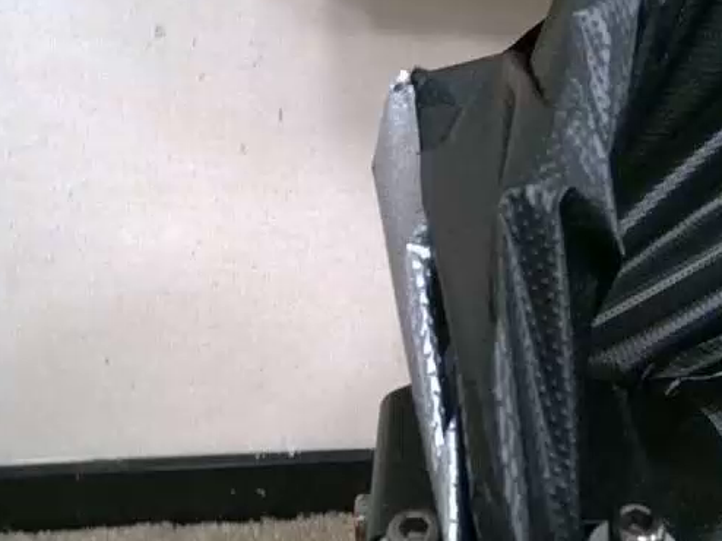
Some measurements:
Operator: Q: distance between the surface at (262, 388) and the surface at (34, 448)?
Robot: Approximately 0.179m.
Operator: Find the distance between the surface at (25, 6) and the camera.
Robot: Approximately 0.448m.
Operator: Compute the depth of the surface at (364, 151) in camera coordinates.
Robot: Approximately 0.513m.
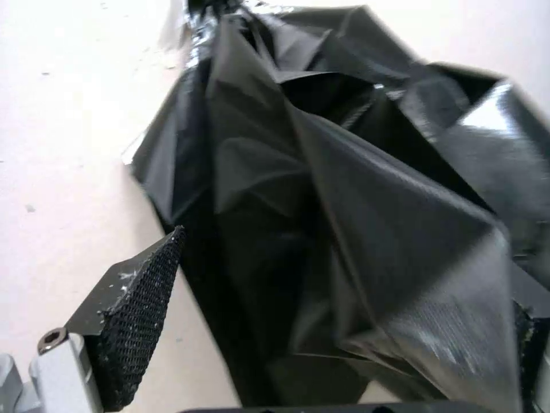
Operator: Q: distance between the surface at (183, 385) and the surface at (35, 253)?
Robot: Approximately 0.191m.
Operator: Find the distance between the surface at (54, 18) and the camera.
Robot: Approximately 0.269m.
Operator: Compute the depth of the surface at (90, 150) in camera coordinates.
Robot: Approximately 0.284m.
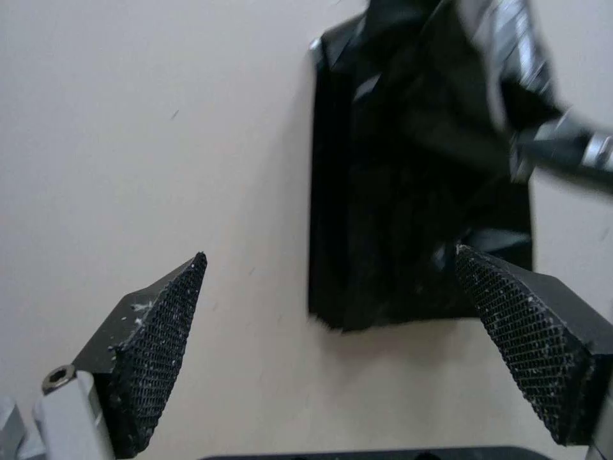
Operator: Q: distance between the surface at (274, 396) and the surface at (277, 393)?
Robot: Approximately 0.006m.
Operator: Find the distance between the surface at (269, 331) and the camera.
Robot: Approximately 0.506m.
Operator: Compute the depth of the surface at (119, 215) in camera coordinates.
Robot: Approximately 0.460m.
